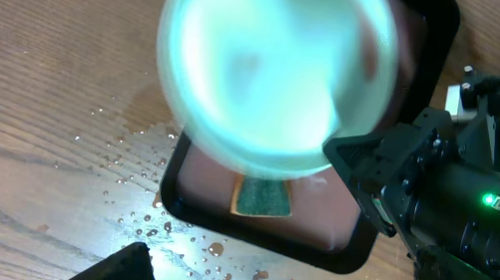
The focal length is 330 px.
Fingertips: closer than 300 millimetres to the sponge?

yes

Which direction and how far sideways to align the fingertips with the smaller reddish-brown tray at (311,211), in millimetres?

right: 26

If the gripper moves 80 millimetres in the direction it points, is it still short of the smaller reddish-brown tray, or not?

yes

